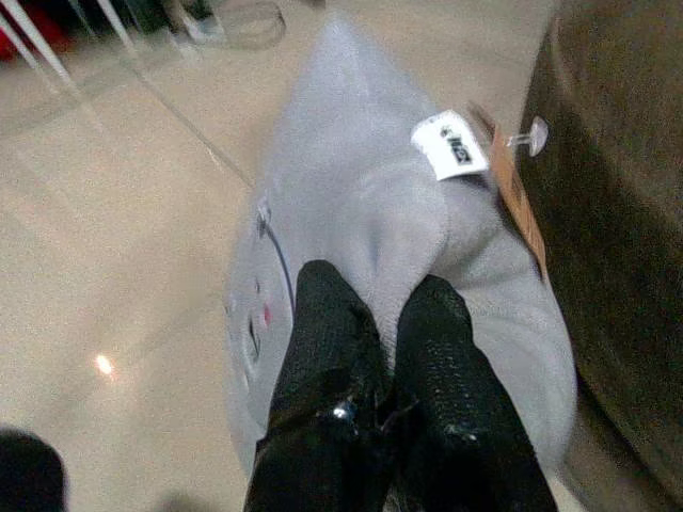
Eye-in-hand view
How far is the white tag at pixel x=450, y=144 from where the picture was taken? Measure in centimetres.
13.3
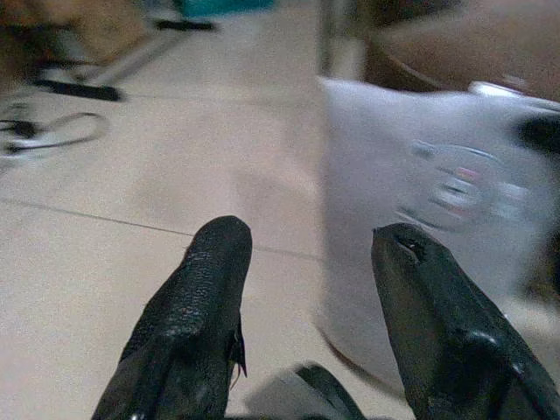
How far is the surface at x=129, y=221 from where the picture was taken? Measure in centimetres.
82.7
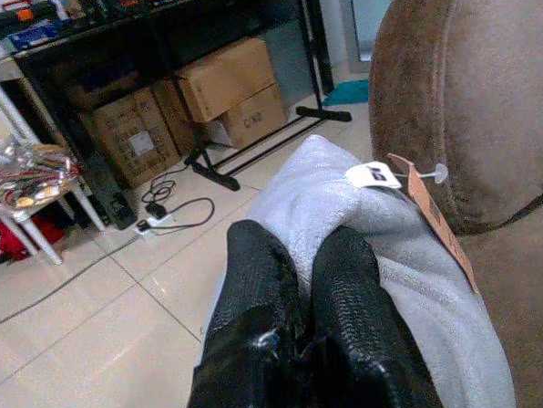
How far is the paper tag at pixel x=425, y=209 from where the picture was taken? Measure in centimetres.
13.6
